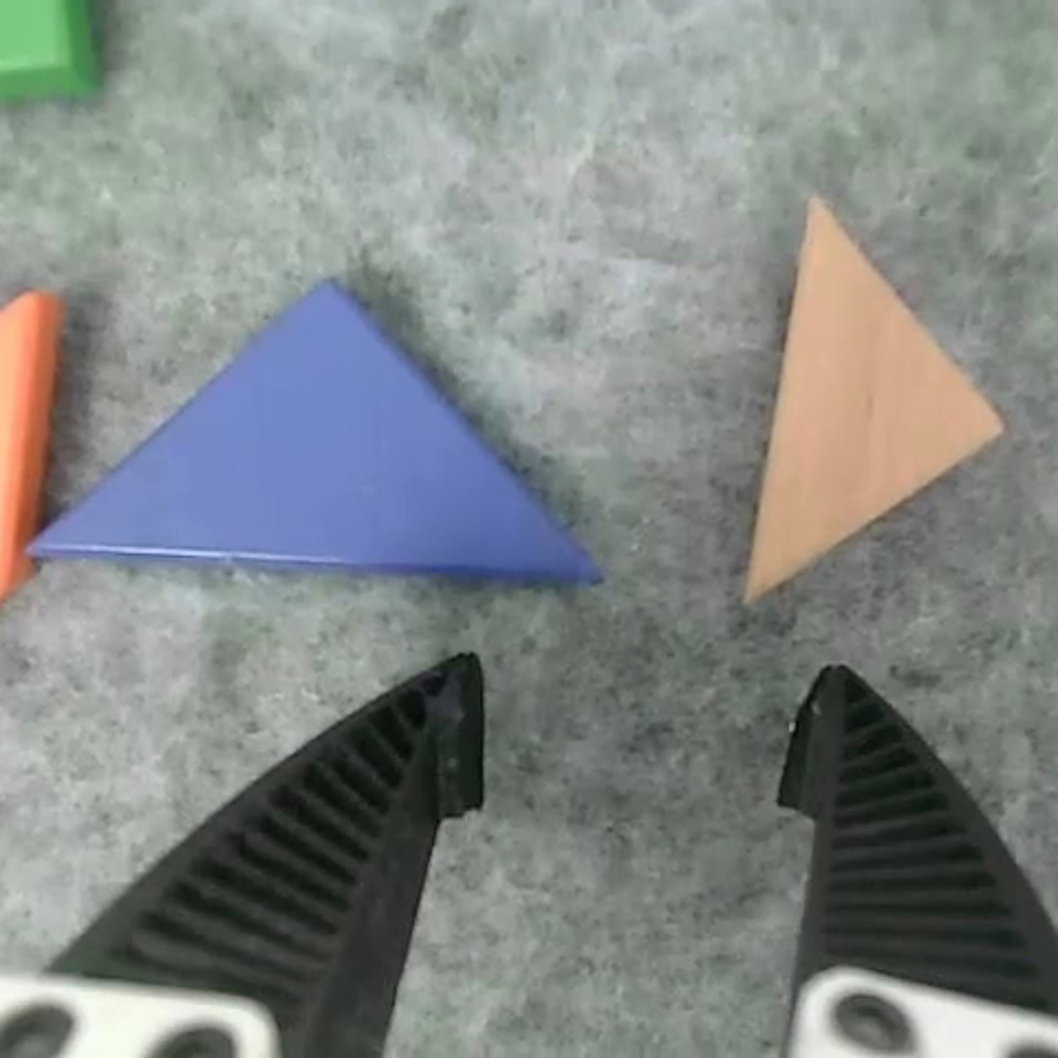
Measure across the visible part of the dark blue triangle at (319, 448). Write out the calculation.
Actual span ≈ 3.3 cm
Edges: (314, 564), (328, 282)
Apparent span = √((328 − 314)² + (564 − 282)²) = 282 px
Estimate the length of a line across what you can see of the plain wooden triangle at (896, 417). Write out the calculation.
Actual span ≈ 2.5 cm
Edges: (777, 398), (997, 434)
Apparent span = √((997 − 777)² + (434 − 398)²) = 223 px
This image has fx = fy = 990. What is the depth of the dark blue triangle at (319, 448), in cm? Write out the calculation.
Depth = focal length × actual span ÷ apparent span = 990 × 3.3 ÷ 282 = 11.6 cm
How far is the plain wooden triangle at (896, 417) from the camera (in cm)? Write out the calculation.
Depth = focal length × actual span ÷ apparent span = 990 × 2.5 ÷ 223 = 11.1 cm
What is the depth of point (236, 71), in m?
0.118
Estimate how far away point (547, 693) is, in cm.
12.5
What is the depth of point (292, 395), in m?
0.115
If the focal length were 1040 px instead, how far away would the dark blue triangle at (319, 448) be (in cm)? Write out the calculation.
Depth = focal length × actual span ÷ apparent span = 1040 × 3.3 ÷ 282 = 12.2 cm
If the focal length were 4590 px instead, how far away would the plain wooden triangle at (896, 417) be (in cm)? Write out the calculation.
Depth = focal length × actual span ÷ apparent span = 4590 × 2.5 ÷ 223 = 51.5 cm
